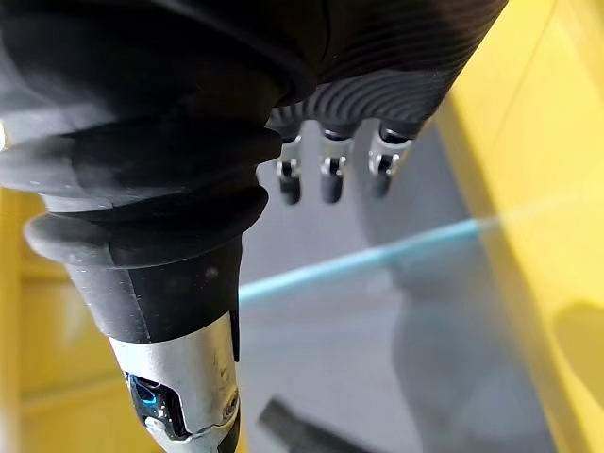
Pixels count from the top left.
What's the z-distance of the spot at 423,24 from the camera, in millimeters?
68 millimeters
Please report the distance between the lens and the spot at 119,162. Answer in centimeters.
4.8 centimeters
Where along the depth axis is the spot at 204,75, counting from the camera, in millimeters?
48 millimeters
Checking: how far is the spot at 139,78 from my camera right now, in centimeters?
4.2 centimeters
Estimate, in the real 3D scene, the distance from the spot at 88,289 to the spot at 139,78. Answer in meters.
0.051 meters
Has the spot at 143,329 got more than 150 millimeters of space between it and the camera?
no
